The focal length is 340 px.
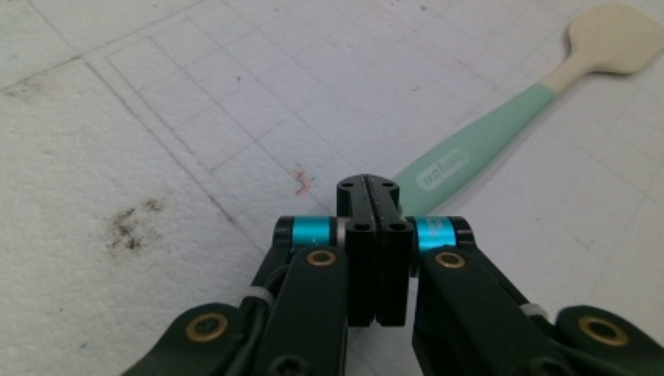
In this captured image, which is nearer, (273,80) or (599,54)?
(273,80)

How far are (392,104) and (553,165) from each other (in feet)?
0.229

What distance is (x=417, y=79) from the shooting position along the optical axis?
15.2 cm

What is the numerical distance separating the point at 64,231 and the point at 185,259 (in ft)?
0.128

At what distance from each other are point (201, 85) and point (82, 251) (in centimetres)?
7.4

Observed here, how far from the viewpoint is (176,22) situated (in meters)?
0.152

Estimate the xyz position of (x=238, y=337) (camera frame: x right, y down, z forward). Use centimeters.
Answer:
(-1.5, 2.4, 5.4)

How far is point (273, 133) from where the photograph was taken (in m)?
0.130

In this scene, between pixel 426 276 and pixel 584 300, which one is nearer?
pixel 426 276

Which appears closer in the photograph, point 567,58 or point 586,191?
point 586,191

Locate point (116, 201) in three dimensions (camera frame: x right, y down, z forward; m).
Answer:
(-0.071, 0.004, 0.111)

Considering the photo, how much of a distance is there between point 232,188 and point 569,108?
0.494 feet

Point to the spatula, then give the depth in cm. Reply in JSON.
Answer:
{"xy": [470, 157], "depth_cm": 13.1}

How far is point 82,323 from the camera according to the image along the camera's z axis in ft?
0.309

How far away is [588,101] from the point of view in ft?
0.514

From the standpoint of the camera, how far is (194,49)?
0.479 feet

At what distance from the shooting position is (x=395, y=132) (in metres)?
0.137

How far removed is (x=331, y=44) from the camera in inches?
6.14
